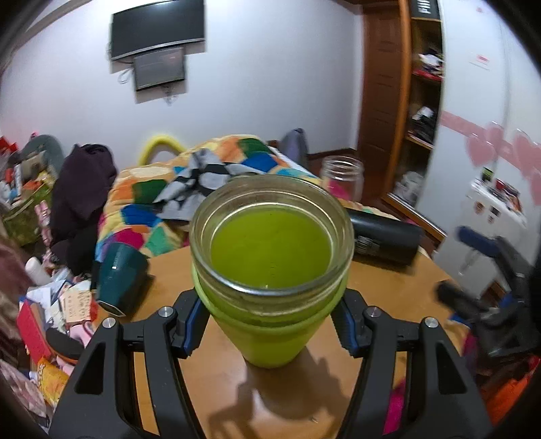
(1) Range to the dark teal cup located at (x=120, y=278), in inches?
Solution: 8.0 in
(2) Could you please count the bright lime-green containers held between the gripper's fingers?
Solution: Just one.
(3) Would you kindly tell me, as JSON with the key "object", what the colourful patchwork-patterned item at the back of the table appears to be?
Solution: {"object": "cloth"}
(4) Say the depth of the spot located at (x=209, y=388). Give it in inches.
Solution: 5.8 in
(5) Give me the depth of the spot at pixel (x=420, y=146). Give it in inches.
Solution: 52.5 in
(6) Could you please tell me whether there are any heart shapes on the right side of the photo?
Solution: Yes, there are.
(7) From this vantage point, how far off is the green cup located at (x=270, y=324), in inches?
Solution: 2.7 in
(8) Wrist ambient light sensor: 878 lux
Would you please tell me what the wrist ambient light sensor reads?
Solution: 878 lux.
